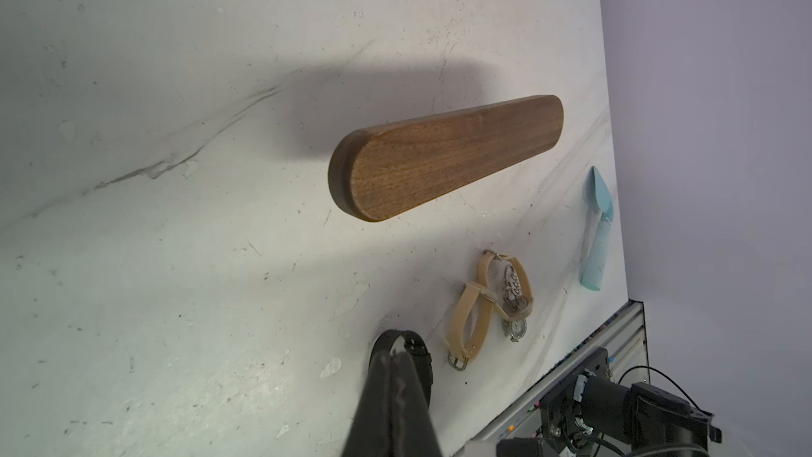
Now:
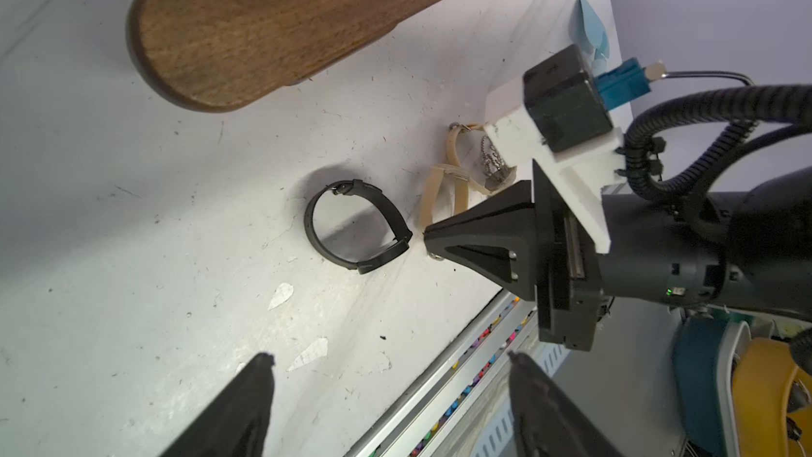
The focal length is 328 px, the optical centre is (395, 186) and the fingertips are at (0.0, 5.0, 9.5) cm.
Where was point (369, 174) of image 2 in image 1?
[418, 276]
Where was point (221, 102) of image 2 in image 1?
[375, 217]
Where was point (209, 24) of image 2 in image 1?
[386, 167]
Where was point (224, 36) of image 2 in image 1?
[391, 175]
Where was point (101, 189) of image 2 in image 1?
[239, 243]
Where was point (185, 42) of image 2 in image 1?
[371, 176]
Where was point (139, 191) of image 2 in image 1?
[261, 250]
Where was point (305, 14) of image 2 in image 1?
[435, 167]
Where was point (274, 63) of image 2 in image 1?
[410, 196]
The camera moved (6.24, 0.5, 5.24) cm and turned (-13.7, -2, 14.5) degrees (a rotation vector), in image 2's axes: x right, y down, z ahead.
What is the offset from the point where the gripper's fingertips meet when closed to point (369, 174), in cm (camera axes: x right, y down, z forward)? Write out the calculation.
In image 1: (418, 276)
Lens distortion: small
With the camera's turn undone = (418, 276) rotated by (13.7, 2, -14.5) degrees = (440, 187)
Disparity in x = 440 - 369 = 71 px
Pixels from centre = 440 - 395 = 45 px
Depth = (focal length · move right - pixels from centre · move ahead) / disparity = (328 · 6.24 - 45 · 5.24) / 71 = (2046.72 - 235.8) / 71 = 1810.92 / 71 = 25.5 cm
Right of the camera = (x - centre x) · depth / focal length = (369 - 395) · 25.5 / 328 = -2.0 cm
Down from the camera = (y - centre y) · depth / focal length = (174 - 186) · 25.5 / 328 = -0.9 cm
From the fingertips = (right, down, depth) - fingertips = (-2.0, -0.9, 25.5) - (0.0, 5.0, 9.5) = (-2.0, -5.9, 16.0) cm
Would closing now pinch that exact spot? no
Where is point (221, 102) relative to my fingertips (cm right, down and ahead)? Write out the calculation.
In image 1: (375, 217)
Lens distortion: small
With the camera's turn undone = (375, 217) rotated by (13.7, 2, -14.5) degrees = (385, 142)
Disparity in x = 385 - 221 = 164 px
Pixels from centre = 385 - 395 = -10 px
Depth = (focal length · move right - pixels from centre · move ahead) / disparity = (328 · 6.24 - (-10) · 5.24) / 164 = (2046.72 - (-52.4)) / 164 = 2099.12 / 164 = 12.8 cm
Right of the camera ≈ -6.8 cm
Down from the camera ≈ -3.1 cm
From the fingertips = (right, down, depth) - fingertips = (-6.8, -3.1, 12.8) - (0.0, 5.0, 9.5) = (-6.8, -8.1, 3.3) cm
Would closing now pinch that exact spot? no
